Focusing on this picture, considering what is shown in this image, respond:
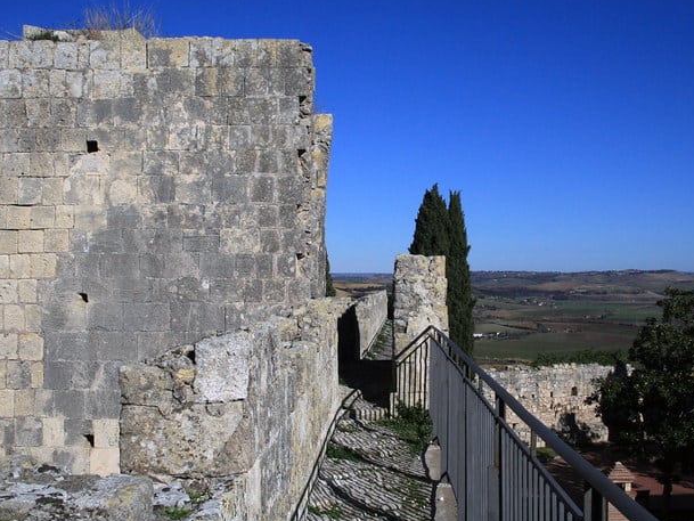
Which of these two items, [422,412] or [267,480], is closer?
[267,480]

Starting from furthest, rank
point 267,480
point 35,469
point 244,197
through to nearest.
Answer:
point 244,197, point 267,480, point 35,469

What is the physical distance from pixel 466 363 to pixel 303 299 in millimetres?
2319

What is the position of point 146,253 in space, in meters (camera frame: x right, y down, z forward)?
(-1.77, -0.06, 7.23)

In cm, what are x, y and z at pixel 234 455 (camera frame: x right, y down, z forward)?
(-44, 76, 315)

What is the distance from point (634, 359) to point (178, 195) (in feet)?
55.7

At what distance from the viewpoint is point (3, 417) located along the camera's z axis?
7.29 metres

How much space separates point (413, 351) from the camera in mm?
10426

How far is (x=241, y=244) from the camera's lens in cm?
713

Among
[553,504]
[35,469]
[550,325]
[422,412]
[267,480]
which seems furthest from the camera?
[550,325]

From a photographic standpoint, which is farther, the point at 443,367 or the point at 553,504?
the point at 443,367

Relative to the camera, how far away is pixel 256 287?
23.4 ft

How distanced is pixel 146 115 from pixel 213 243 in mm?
1258

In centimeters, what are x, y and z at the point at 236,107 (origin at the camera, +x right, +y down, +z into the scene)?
(-96, -132, 709)

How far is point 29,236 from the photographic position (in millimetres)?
7287

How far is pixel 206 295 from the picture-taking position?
7178mm

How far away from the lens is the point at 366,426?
8.59 metres

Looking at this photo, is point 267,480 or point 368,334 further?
point 368,334

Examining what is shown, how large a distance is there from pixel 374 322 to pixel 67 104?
389 inches

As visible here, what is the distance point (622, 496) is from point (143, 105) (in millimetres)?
6117

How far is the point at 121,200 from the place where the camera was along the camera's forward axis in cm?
721

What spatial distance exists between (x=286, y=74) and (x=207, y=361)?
444 cm

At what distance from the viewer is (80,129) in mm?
7228
